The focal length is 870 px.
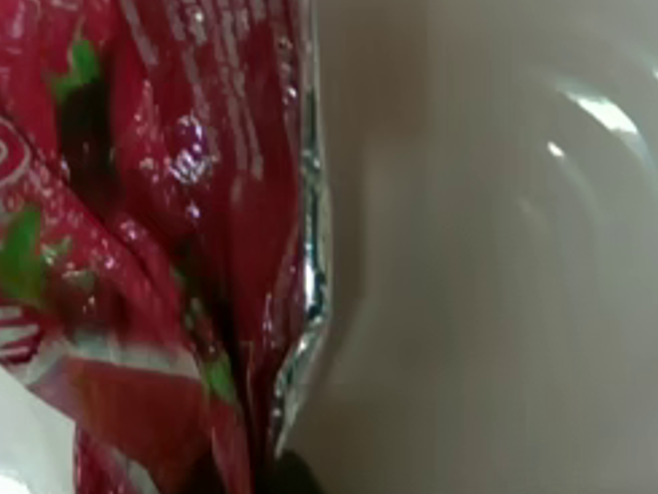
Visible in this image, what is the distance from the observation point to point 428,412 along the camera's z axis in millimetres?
101

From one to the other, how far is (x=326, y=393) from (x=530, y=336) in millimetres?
24

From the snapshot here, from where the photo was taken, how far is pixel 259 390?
8.8cm

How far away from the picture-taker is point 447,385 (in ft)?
0.331

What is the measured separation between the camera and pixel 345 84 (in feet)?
0.321

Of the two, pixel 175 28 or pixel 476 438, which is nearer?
pixel 175 28

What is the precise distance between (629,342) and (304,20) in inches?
1.95

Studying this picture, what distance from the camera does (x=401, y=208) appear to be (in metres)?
0.099

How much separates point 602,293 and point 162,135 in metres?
0.050

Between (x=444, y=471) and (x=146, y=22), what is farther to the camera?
(x=444, y=471)

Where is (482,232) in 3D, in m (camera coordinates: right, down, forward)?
(0.017, -0.002, 0.098)

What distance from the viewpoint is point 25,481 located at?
0.348ft

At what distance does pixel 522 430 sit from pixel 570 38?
4.3 cm

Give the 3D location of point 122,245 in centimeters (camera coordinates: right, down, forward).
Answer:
(-2.1, 0.0, 8.6)

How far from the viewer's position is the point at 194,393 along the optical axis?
0.290 ft

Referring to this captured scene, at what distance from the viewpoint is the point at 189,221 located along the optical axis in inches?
3.37

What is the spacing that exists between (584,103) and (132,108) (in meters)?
0.048

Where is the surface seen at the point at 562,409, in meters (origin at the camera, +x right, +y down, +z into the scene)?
(0.025, 0.018, 0.100)

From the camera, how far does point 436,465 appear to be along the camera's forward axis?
0.335ft
